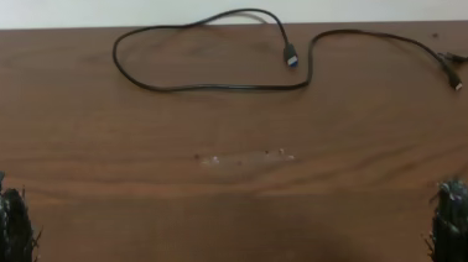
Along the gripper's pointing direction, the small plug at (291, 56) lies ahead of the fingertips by 41.1 cm.
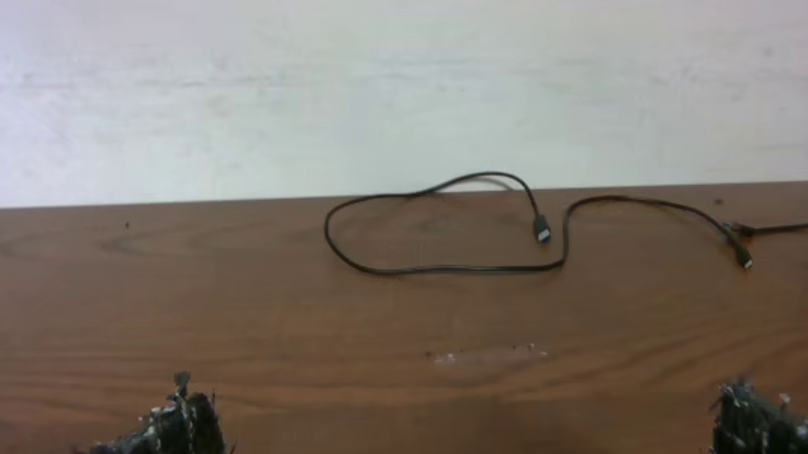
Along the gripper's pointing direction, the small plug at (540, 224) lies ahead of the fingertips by 42.3 cm.
